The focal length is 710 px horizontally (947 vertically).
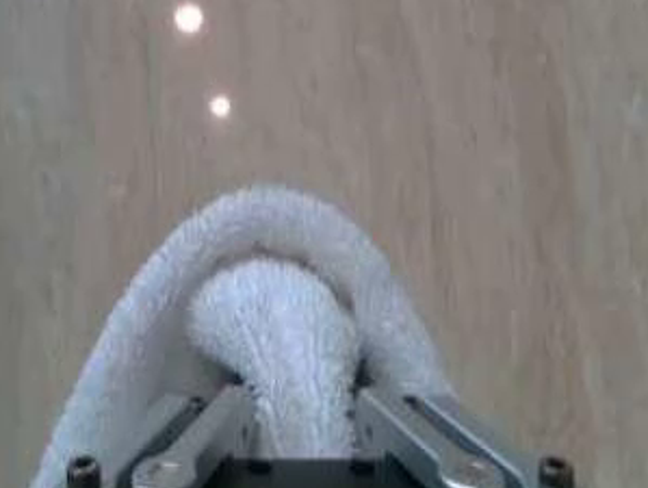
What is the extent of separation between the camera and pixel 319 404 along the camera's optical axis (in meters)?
0.170

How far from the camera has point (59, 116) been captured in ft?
1.068

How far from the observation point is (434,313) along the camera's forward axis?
1.043 ft

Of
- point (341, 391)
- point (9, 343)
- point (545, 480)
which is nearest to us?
point (545, 480)

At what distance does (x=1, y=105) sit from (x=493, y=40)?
0.235m

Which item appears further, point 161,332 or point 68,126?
point 68,126

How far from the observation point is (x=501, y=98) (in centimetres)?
32.9

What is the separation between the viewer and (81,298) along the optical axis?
0.316 meters

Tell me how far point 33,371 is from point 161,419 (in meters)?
0.185

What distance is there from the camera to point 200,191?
1.058 ft

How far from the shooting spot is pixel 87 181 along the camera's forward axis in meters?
0.322

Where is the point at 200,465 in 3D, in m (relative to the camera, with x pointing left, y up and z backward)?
(0.025, -0.032, -0.141)

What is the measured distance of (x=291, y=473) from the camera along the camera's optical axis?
0.484 feet

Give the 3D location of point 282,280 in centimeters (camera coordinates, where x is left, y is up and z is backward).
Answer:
(1.1, -0.7, -18.9)

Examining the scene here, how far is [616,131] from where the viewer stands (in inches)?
12.93

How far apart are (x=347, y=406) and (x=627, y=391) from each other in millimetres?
187

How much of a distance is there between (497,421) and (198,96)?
17.1 cm

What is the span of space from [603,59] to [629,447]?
0.128 metres

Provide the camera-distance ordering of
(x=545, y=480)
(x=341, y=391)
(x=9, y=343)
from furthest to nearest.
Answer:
(x=9, y=343)
(x=341, y=391)
(x=545, y=480)

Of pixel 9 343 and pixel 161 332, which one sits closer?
pixel 161 332

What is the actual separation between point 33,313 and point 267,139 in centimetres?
12.2

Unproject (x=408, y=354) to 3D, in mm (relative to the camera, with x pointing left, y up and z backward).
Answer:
(-21, -21, -187)
